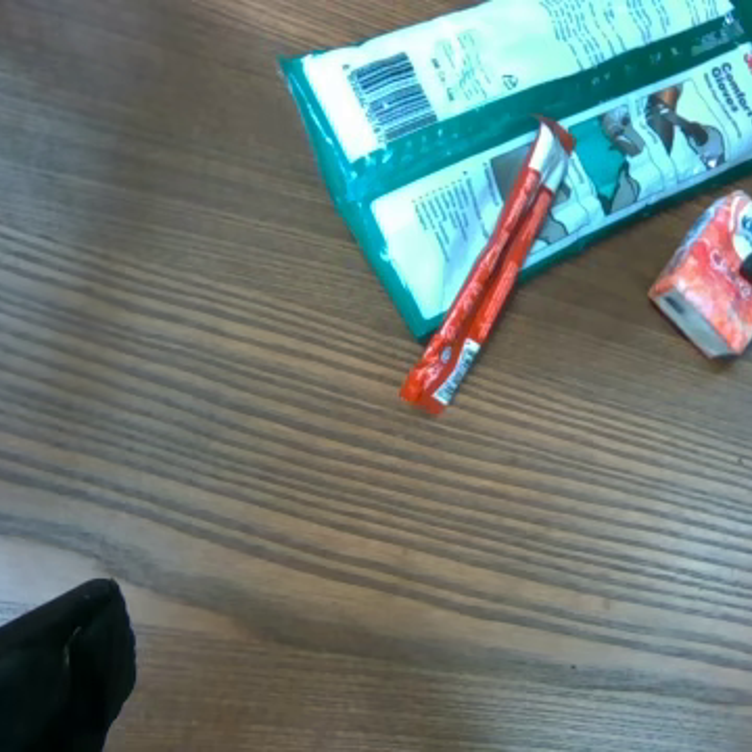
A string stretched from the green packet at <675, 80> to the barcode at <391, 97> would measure 6.1 inches.
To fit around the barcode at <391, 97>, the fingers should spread 1.1 inches.
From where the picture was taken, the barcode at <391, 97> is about 12.3 inches away.
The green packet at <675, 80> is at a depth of 14.1 inches.
